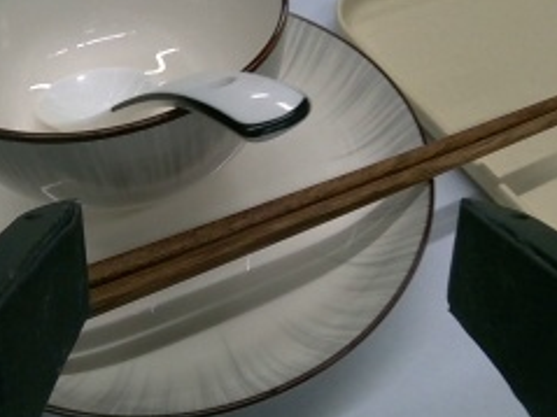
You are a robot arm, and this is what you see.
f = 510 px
Query: Which of these is closer to the viewer: the chopsticks seen at <376, 168> or point <108, 196>?
Result: point <108, 196>
Query: Let me know the depth of point <539, 366>. A rough figure will do.
Result: 8 cm
Query: Please tell me whether point <92, 243> or point <19, 276> is farther from the camera.
Result: point <92, 243>
Query: Tell me how far into the scene point <110, 152> sits, measured from the camera. A rough figure will do.
Result: 12 cm
